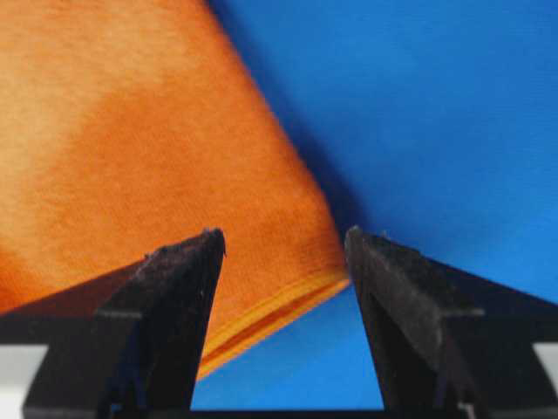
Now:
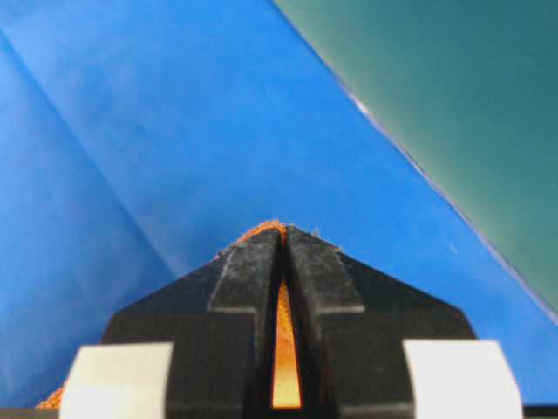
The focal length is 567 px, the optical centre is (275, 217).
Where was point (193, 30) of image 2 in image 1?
out of view
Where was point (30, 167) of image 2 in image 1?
out of view
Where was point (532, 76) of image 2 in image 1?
out of view
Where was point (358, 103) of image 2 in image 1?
out of view
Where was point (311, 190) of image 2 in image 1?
out of view
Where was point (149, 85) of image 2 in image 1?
out of view
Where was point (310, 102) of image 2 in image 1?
out of view
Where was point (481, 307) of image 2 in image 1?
out of view
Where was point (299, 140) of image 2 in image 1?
out of view
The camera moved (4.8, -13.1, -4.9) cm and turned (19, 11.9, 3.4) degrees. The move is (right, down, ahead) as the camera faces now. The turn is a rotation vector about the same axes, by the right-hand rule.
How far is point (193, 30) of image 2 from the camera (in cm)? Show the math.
Same point in image 1: out of view, so can't triangulate
Depth ~ 40.3 cm
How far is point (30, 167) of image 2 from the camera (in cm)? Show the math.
Same point in image 1: out of view, so can't triangulate
Depth ~ 35.9 cm
